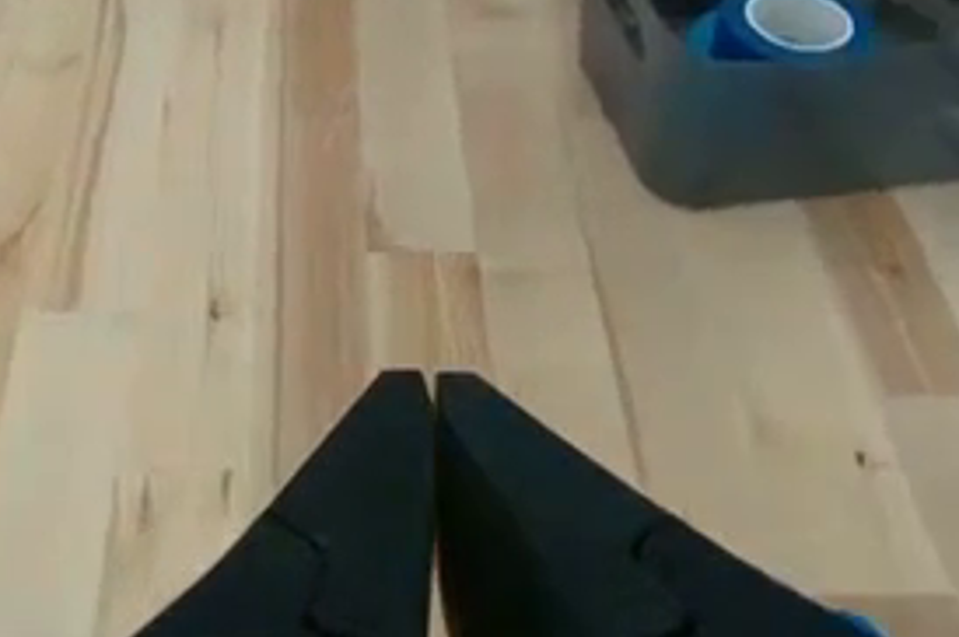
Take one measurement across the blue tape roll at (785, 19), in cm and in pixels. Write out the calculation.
True span ≈ 6.0 cm
Edges: (708, 19), (866, 19)
Span in pixels = 866 − 708 = 158 px
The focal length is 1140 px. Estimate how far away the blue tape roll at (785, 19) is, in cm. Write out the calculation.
Depth = focal length × true span / span in pixels = 1140 × 6.0 / 158 = 43.3 cm
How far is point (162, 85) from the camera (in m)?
0.53
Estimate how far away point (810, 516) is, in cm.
36.9
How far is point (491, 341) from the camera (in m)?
0.42
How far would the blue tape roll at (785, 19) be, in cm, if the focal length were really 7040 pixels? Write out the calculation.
Depth = focal length × true span / span in pixels = 7040 × 6.0 / 158 = 267.3 cm
